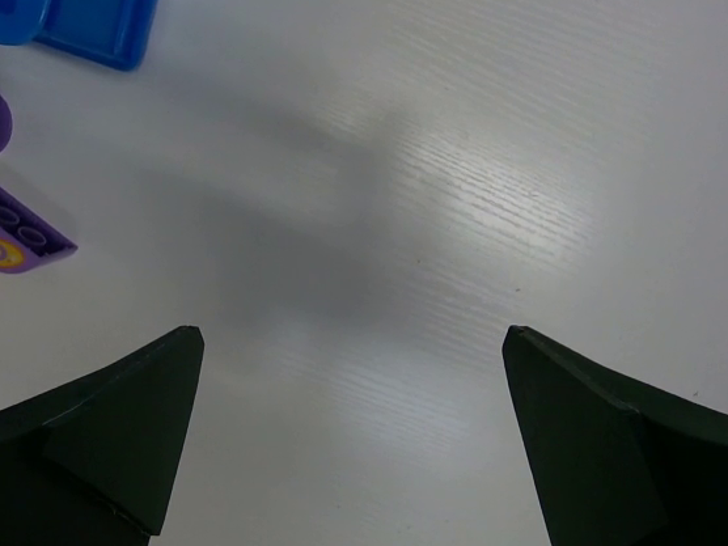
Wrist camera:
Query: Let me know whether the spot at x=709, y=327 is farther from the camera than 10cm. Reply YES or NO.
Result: YES
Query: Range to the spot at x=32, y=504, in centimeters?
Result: roughly 7.3cm
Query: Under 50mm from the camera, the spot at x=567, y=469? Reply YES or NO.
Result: NO
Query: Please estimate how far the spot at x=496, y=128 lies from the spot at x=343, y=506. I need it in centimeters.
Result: roughly 21.9cm
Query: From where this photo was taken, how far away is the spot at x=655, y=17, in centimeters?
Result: roughly 23.2cm
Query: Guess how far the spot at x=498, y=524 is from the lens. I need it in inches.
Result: roughly 11.5in
